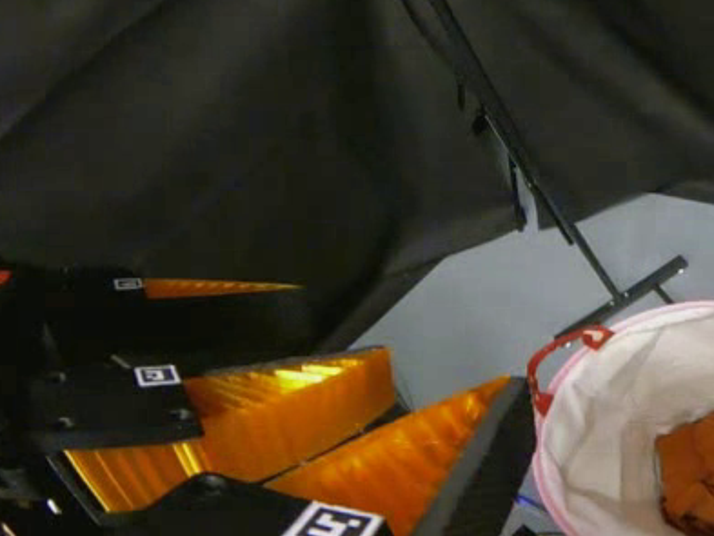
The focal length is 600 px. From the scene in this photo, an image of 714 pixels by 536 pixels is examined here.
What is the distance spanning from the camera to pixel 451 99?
106.5 centimetres

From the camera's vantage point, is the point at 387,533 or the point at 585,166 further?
the point at 585,166

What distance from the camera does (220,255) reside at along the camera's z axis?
1.394 metres

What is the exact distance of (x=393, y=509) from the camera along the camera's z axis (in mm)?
106

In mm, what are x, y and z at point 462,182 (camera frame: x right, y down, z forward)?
(231, -211, 1238)

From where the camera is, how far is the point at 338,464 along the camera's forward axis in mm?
127

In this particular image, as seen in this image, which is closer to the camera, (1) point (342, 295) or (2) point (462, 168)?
(2) point (462, 168)

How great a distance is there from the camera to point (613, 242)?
3.695 ft

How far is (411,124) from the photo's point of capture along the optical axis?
1.106 meters

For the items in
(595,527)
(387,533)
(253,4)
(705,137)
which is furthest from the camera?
(253,4)

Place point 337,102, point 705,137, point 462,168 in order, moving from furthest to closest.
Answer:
point 462,168 → point 337,102 → point 705,137

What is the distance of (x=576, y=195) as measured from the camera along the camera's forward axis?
1247mm

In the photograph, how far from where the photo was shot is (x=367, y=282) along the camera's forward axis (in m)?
1.502

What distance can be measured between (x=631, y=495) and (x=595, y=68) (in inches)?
28.72

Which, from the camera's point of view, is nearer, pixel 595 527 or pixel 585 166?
pixel 595 527

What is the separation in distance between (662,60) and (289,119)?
68.9 cm

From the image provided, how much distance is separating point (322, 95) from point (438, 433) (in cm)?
98.9

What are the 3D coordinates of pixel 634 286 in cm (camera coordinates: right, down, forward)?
(51.3, 4.9, 100.2)

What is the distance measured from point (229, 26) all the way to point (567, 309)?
90.8cm

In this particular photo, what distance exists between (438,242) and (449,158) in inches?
11.12

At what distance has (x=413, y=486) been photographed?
4.51 inches

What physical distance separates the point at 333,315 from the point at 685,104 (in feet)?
3.618

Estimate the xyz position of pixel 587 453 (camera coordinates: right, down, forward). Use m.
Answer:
(0.211, 0.226, 0.548)
